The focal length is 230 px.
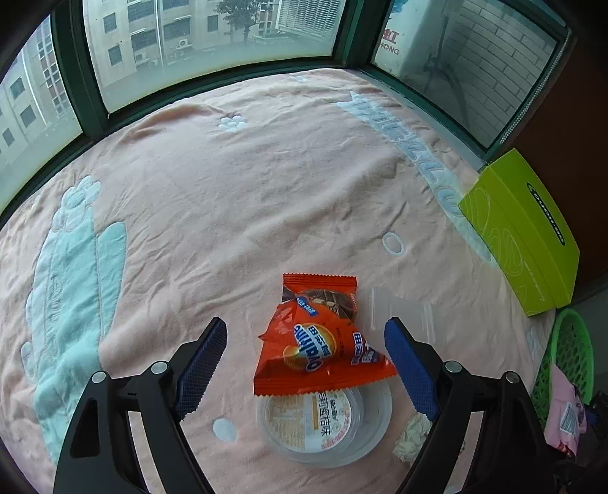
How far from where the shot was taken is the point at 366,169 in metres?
0.266

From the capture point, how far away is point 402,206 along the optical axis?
0.252 m

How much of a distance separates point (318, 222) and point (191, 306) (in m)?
0.139

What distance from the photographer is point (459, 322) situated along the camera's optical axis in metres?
0.199

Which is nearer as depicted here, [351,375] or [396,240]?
[351,375]

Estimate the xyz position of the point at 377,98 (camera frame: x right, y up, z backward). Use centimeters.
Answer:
(15.1, 32.7, -37.9)

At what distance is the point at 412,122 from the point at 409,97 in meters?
0.152

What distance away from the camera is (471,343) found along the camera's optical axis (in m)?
0.190

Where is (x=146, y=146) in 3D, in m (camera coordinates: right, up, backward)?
(-0.222, 0.159, -0.247)

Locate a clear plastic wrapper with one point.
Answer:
(403, 308)

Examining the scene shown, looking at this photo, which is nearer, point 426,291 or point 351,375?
point 351,375

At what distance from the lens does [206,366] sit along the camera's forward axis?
8.5 centimetres

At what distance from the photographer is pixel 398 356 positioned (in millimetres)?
95

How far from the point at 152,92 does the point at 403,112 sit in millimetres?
491

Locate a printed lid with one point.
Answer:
(323,426)

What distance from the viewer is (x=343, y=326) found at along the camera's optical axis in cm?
12.8

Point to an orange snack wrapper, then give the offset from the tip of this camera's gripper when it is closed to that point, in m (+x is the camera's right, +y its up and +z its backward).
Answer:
[321, 342], offset (0.010, -0.010, 0.012)

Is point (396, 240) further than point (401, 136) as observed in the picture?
No

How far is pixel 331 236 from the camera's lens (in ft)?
0.724

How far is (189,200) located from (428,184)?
0.979 ft

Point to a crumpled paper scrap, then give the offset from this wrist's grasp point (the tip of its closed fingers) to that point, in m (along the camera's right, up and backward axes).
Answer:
(412, 435), offset (0.098, -0.124, -0.017)
